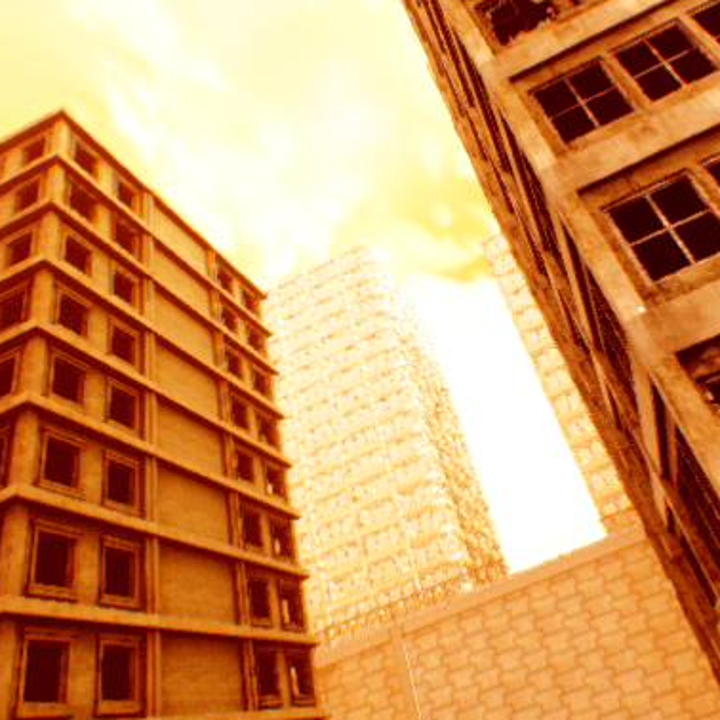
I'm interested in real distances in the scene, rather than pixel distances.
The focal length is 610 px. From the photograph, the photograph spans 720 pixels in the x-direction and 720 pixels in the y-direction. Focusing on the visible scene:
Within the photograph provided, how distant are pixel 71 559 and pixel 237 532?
27.4 feet

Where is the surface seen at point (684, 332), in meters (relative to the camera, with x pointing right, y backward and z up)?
(3.96, -6.89, 0.33)

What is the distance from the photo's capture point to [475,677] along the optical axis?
47491 millimetres

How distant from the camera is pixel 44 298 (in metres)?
23.0

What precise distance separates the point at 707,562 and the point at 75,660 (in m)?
16.6

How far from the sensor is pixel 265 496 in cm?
3015

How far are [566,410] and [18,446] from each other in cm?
5350

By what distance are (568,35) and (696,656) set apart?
4576 centimetres

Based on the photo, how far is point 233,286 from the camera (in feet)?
123

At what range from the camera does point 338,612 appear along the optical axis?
64.9 m

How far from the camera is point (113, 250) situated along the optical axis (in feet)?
90.5

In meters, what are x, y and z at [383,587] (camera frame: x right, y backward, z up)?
(2.86, -63.52, -23.12)

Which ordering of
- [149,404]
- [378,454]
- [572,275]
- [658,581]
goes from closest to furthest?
1. [572,275]
2. [149,404]
3. [658,581]
4. [378,454]

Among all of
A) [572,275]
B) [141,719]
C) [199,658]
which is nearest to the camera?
[572,275]

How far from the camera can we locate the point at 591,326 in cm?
1168

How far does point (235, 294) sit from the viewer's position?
37.6 m

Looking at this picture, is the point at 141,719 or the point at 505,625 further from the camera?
the point at 505,625

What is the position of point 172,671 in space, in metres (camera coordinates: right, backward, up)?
(-5.81, -21.19, -9.96)

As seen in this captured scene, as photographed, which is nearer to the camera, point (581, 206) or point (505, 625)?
point (581, 206)

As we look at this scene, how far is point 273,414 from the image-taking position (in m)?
35.2

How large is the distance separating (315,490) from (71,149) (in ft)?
167

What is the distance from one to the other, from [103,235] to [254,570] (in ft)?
51.0

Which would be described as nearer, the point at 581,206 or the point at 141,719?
the point at 581,206
